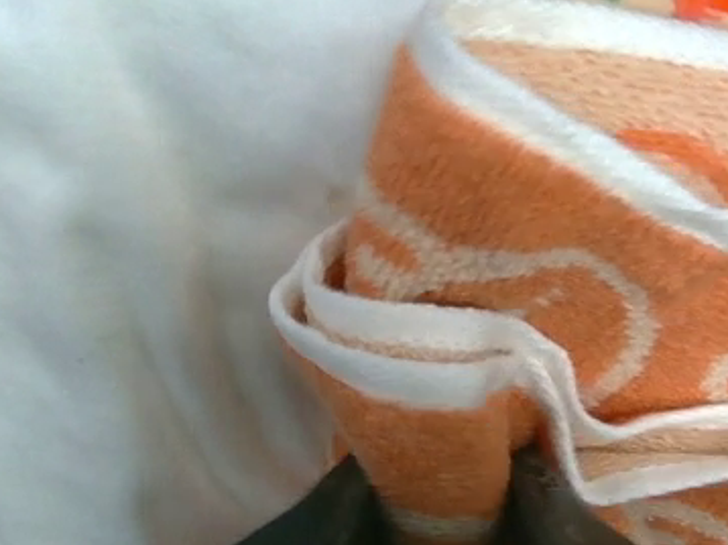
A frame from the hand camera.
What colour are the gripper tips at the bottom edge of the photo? The gripper tips are black.
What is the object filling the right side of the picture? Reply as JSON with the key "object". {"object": "folded towel"}
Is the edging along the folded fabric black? No, the edging is white.
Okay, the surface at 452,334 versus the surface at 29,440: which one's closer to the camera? the surface at 452,334
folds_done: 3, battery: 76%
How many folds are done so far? 3 folds
